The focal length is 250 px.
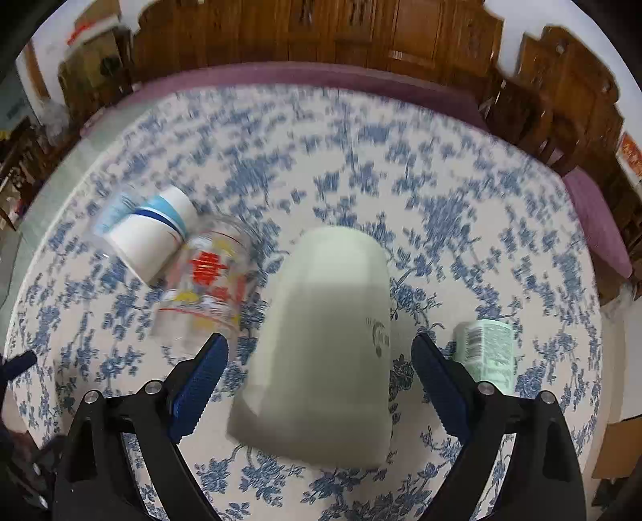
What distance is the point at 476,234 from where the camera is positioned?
0.236 meters

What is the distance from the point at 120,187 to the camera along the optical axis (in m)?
0.282

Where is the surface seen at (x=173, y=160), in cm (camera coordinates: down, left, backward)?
(-16.6, 22.1, -30.0)

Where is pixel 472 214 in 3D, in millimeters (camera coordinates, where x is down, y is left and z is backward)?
(-67, -182, -249)

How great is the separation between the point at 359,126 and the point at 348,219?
19.3 cm

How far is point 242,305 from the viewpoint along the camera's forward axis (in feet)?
0.657

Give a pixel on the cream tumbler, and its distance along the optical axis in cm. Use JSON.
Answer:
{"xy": [321, 353], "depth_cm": 10.7}

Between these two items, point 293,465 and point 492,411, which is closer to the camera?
point 492,411

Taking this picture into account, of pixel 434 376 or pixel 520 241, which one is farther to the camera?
pixel 520 241

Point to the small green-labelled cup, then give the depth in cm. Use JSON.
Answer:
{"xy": [488, 351], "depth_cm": 13.4}

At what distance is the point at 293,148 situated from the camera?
0.975ft

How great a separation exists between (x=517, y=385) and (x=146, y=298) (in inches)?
14.63

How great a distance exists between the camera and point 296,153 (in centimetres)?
29.1

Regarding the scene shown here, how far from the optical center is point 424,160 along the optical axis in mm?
291

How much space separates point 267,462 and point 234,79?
1126 millimetres

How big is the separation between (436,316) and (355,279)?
0.109 metres

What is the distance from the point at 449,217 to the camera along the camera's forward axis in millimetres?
246

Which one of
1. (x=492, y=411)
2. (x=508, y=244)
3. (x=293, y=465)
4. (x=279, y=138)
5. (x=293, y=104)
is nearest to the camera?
(x=492, y=411)

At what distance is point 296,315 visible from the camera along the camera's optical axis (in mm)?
120
